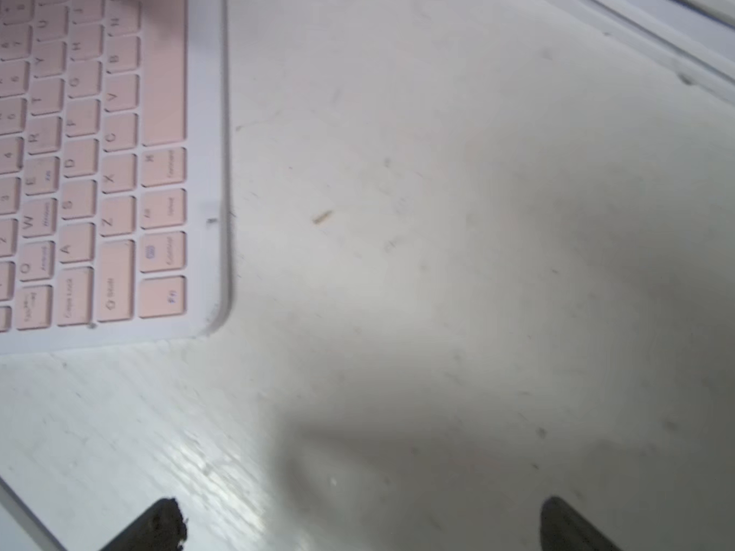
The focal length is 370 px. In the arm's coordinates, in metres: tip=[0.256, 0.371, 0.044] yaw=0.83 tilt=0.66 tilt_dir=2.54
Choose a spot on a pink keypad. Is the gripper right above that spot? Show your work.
Pink keypad: pixel (78, 174)
Going straight down, the gripper lands at: (371, 485)
Gap right in the picture ≈ -0.122 m
Gap up in the picture ≈ 0.111 m
Picture right, in the arm's axes = (cos(yaw), sin(yaw)) = (cos(0.83), sin(0.83)) = (0.675, 0.738)
Picture up, in the arm's axes = (-sin(yaw), cos(yaw)) = (-0.738, 0.675)
Move = gap right × picture right + gap up × picture up = -0.122 × (0.675, 0.738) + 0.111 × (-0.738, 0.675) = (-0.164, -0.015) m
Goal = tip + move = (0.256, 0.371) + (-0.164, -0.015) = (0.092, 0.356) m
Distance to move = √((-0.164)² + (-0.015)²) = 0.165 m
Lined up (within 0.02 m)? 0.165 ≥ 0.02, so no
